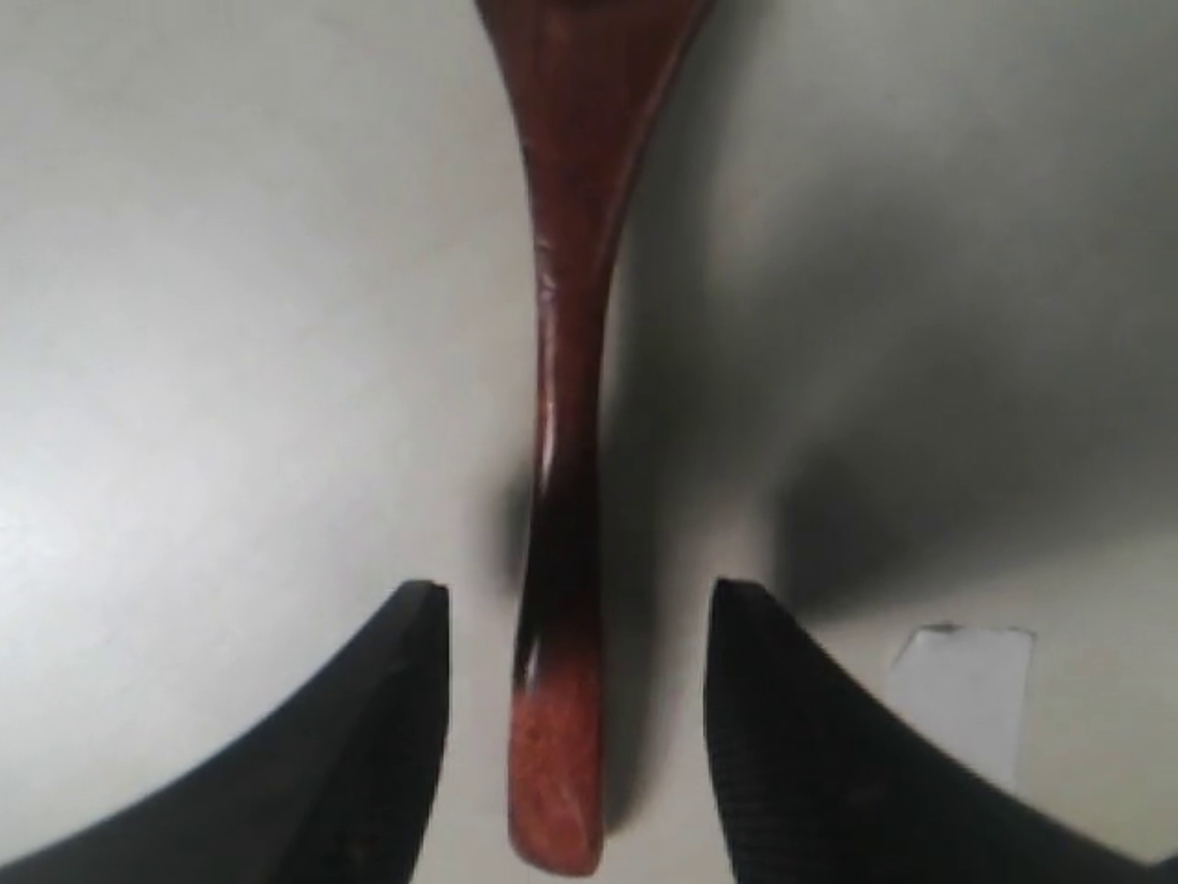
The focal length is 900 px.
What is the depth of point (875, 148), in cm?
10.7
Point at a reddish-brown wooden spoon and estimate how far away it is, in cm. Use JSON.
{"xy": [562, 369], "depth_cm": 10.9}
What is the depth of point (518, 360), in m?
0.122
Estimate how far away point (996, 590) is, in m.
0.127
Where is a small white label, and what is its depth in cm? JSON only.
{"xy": [961, 691], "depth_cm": 13.4}
